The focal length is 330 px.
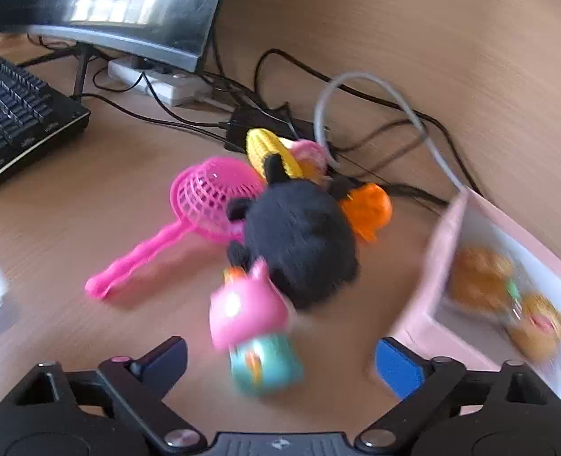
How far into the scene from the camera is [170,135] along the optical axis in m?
0.347

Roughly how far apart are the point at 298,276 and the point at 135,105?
34.1 cm

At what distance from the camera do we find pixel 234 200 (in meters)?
0.230

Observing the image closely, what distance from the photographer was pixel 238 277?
17.8cm

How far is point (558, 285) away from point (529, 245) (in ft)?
0.188

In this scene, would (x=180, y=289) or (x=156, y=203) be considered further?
(x=156, y=203)

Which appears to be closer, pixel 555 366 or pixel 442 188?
pixel 555 366

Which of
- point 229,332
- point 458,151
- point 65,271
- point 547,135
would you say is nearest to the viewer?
point 229,332

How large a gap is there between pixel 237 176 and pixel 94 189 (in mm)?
130

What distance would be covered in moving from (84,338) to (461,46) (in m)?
0.393

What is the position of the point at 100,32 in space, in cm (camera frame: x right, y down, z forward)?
(-20.7, -23.5, 30.2)

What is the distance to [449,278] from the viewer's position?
0.246 meters

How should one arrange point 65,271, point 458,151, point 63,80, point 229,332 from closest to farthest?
point 229,332
point 65,271
point 458,151
point 63,80

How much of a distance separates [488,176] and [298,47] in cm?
25.4

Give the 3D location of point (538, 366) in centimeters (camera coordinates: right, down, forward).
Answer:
(23.6, 11.8, 21.7)

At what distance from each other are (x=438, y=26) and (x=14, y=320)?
42.7 cm

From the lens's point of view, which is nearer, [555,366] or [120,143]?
[555,366]

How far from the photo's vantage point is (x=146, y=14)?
0.867 ft

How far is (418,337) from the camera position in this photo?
15.7cm

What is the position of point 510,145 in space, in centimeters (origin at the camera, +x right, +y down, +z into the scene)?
(23.3, -9.1, 27.7)

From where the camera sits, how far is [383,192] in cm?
28.7

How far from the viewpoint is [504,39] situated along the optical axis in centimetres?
23.0

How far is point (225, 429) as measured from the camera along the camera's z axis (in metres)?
0.152
